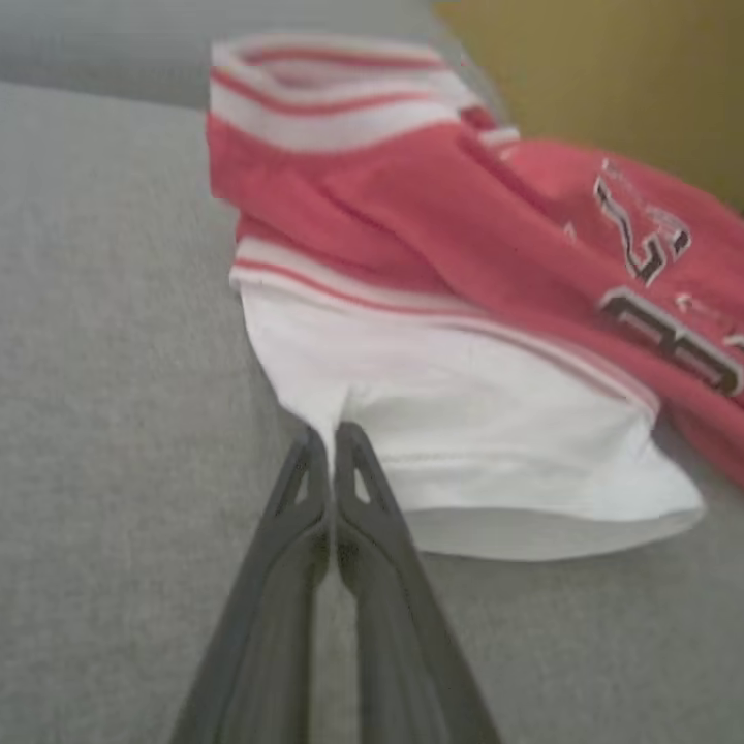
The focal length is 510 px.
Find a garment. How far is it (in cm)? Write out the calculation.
Pixel: (505, 420)
Opposite edges: (254, 349), (690, 525)
Apparent size = √((690 − 254)² + (525 − 349)²) = 470 px
True size ≈ 13.6 cm
Depth = focal length × true size ÷ apparent size = 510 × 13.6 ÷ 470 = 14.8 cm
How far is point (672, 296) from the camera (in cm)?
23.4
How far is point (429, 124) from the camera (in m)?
0.15
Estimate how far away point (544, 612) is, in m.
0.14
